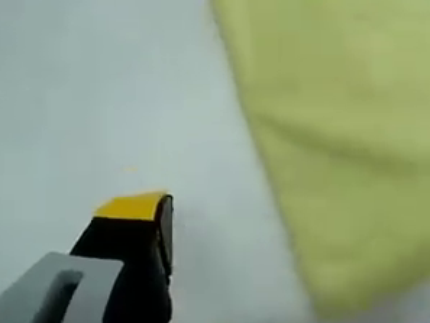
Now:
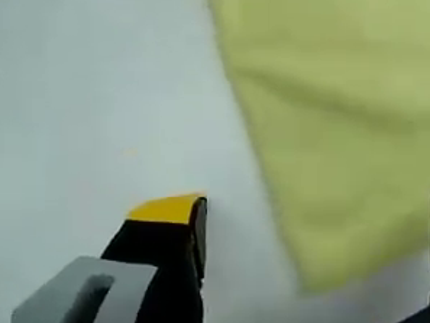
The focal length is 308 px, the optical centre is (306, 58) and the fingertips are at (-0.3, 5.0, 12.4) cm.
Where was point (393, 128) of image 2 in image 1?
[395, 170]
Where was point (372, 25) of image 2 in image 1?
[378, 71]
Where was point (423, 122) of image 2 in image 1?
[424, 163]
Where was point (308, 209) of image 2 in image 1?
[319, 245]
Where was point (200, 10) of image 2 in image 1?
[216, 52]
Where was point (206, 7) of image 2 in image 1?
[222, 50]
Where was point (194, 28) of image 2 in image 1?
[211, 71]
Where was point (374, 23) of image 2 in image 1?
[381, 70]
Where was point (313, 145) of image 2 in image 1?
[323, 187]
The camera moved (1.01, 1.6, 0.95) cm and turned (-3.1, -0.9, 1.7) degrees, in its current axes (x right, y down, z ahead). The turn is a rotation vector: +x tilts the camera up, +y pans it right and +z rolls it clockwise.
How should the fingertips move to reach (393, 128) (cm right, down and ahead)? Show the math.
Match in image 1: (395, 170)
Lens distortion: too large to triangulate
Depth by eye ≈ 14.6 cm
Right of the camera ≈ 4.3 cm
Down from the camera ≈ 3.5 cm
From the fingertips = (right, down, depth) - fingertips = (4.3, 3.5, 14.6) - (-0.3, 5.0, 12.4) = (4.6, -1.5, 2.2) cm
Would the fingertips close on that exact spot? no
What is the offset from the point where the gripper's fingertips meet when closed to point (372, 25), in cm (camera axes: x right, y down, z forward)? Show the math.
Match in image 1: (378, 71)
Lens distortion: small
Without the rotation = (378, 71) rotated by (3.1, 0.9, -1.7) degrees = (383, 52)
Shift in y = 52 - 25 = 27 px
Pixels from centre = 52 - 58 = -6 px
Depth = (focal length × move down - pixels from centre × move ahead) / shift = (308 × 1.6 - (-6) × 0.95) / 27 = (492.8 - (-5.7)) / 27 = 498.5 / 27 = 18.5 cm
Right of the camera = (x - centre x) × depth / focal length = (372 - 306) × 18.5 / 308 = 4.0 cm
Down from the camera = (y - centre y) × depth / focal length = (25 - 58) × 18.5 / 308 = -2.0 cm
From the fingertips = (right, down, depth) - fingertips = (4.0, -2.0, 18.5) - (-0.3, 5.0, 12.4) = (4.3, -7.0, 6.1) cm
Would the fingertips close on that exact spot? no
